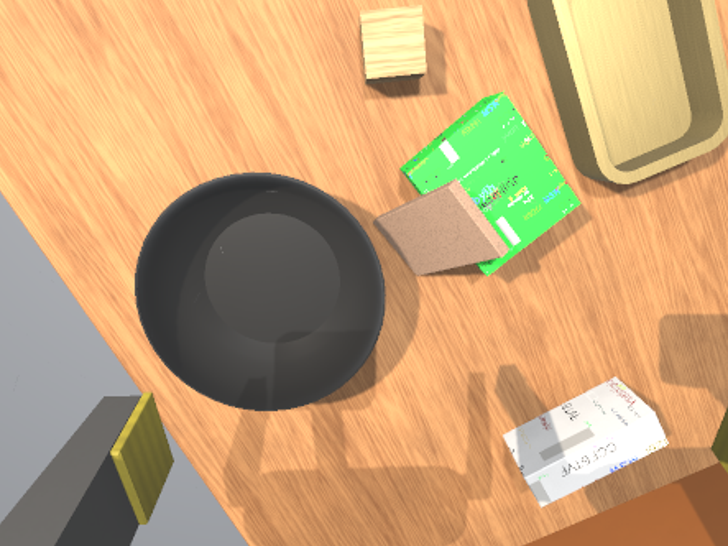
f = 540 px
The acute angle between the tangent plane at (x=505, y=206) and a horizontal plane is 0 degrees.
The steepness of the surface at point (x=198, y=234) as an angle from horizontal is 42 degrees.
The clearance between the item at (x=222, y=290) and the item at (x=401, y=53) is 0.06 m.
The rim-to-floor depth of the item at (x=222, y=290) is 0.04 m.
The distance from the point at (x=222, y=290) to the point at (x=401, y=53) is 0.18 m.
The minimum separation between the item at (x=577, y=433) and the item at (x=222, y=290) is 0.13 m.
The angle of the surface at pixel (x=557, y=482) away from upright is 90 degrees.
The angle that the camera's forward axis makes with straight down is 14 degrees.
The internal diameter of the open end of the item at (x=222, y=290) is 0.14 m.
